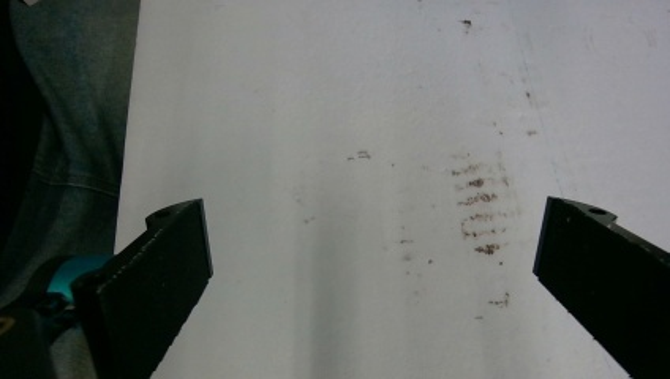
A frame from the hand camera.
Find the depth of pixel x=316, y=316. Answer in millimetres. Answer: Pixel x=316, y=316 sits about 210 millimetres away.
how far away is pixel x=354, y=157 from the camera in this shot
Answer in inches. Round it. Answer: I'd say 9 inches.
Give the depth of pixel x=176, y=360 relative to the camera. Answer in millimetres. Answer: Around 199 millimetres.
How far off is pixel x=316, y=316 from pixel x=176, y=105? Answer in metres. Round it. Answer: Looks like 0.18 metres.
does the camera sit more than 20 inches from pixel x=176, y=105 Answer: no
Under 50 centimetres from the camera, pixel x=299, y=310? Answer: yes
